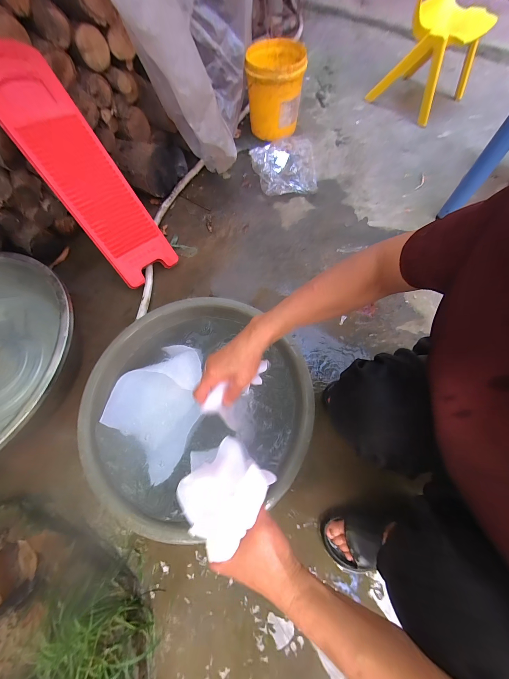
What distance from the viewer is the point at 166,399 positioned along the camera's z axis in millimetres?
593

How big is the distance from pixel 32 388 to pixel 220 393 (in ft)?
2.319

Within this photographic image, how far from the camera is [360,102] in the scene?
1141 millimetres

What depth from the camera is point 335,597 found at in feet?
0.773

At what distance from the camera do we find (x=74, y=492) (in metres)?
0.610

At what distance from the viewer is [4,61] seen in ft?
1.960

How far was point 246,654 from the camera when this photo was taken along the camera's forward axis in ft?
1.754

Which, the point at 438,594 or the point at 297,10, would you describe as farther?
the point at 297,10

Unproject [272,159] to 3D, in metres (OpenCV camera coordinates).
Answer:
(0.070, -0.703, 0.957)

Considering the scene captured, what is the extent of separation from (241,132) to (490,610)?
1541 mm

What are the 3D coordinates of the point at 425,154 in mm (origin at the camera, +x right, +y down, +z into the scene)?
(717, -775, 1026)

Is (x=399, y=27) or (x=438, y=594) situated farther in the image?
(x=399, y=27)

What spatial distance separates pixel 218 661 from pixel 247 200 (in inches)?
53.42

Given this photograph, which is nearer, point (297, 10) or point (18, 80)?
point (18, 80)

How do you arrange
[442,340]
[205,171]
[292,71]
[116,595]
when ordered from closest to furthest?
[442,340], [116,595], [292,71], [205,171]

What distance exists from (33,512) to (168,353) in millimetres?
481

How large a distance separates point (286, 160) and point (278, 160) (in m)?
0.031

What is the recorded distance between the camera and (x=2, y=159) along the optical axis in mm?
721

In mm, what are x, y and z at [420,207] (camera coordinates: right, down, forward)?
(639, -507, 943)

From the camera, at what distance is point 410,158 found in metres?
1.025

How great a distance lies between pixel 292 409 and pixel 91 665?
59.8cm

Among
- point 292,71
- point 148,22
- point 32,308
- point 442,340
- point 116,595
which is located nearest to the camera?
point 442,340

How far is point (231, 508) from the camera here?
24.7 centimetres
